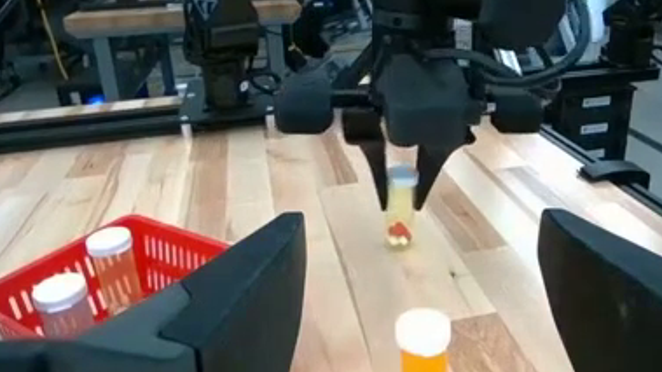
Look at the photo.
From the lens, the white cap near column 425, row 323 is about 11 in away.
From the look of it, the basket near column 175, row 252 is 15 in from the camera.
A gripper closing on the white cap near column 425, row 323 needs an opening of about 1 in.
